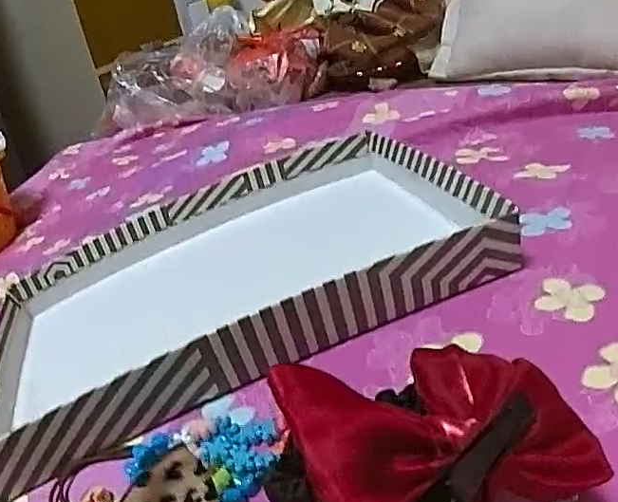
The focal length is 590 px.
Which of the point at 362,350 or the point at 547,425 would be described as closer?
the point at 547,425

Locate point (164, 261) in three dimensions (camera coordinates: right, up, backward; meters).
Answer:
(-0.116, -0.004, -0.461)

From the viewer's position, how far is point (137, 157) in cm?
86.6

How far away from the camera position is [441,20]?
97.9 cm

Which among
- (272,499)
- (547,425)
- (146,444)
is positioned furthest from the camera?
(146,444)

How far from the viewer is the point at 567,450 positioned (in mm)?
131

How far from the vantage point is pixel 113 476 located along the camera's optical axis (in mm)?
259

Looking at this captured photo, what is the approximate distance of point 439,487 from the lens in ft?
0.340

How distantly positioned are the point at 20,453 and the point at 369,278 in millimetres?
198

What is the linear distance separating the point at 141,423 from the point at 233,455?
0.242 ft

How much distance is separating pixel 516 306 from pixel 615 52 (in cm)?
71.2

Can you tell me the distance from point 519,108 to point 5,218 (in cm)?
64.2

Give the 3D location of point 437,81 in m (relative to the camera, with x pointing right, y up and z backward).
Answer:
(0.202, 0.299, -0.957)

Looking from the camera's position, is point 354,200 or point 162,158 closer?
point 354,200

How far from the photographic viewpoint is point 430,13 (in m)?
0.976

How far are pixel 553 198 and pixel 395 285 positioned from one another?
0.562ft

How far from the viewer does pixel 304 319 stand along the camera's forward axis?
0.282 meters

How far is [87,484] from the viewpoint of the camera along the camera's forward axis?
260mm

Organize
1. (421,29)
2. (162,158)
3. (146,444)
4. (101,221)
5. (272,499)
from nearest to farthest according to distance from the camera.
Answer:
(272,499)
(146,444)
(101,221)
(162,158)
(421,29)

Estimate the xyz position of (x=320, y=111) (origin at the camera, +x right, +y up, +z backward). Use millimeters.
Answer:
(10, 189, -772)

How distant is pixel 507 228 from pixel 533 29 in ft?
2.312

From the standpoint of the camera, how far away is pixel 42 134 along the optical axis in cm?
177.3
